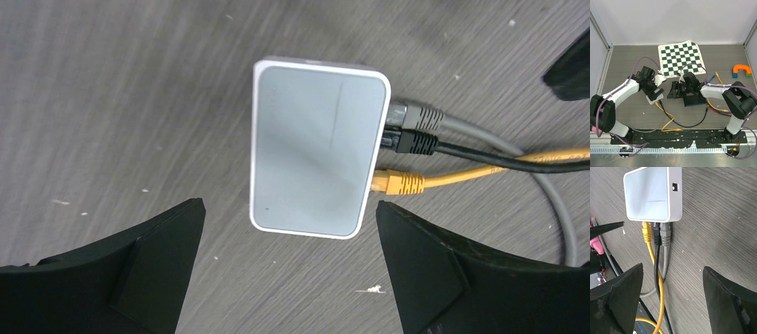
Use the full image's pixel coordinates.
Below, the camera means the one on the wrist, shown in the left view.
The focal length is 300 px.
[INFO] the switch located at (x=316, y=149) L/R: Right.
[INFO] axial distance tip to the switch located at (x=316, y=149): 3.1 centimetres.
